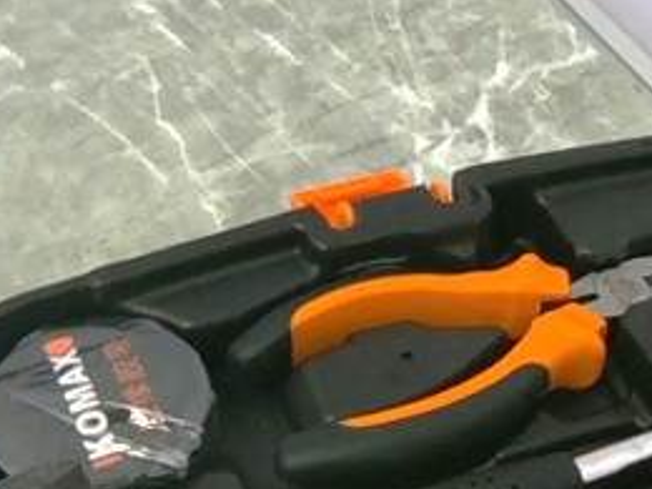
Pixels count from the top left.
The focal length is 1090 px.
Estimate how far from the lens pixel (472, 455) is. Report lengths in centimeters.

Around 26 cm.

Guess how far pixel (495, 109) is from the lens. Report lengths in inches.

Around 15 in.

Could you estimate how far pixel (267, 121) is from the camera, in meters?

It's 0.38 m away.

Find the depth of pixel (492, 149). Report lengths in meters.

About 0.37 m.

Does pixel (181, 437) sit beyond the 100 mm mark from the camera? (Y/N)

Y

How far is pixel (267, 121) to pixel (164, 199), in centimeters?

Approximately 5 cm.

